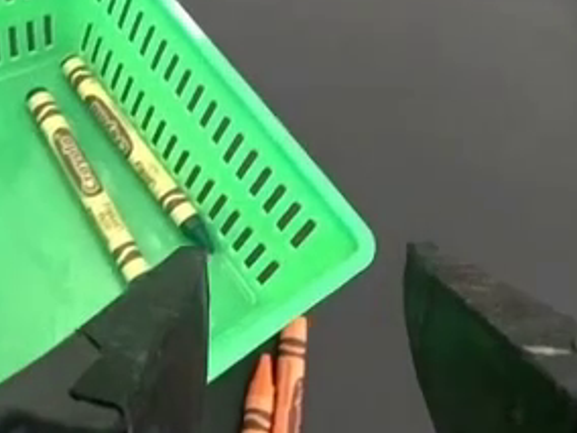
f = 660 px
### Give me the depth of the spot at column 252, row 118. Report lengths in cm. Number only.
19.9

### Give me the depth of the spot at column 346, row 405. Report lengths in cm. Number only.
22.6

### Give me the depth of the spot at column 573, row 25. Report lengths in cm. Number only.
38.8

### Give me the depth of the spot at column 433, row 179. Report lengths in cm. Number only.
29.0

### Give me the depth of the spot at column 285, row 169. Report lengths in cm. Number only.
19.8

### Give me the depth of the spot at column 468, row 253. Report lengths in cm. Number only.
27.7

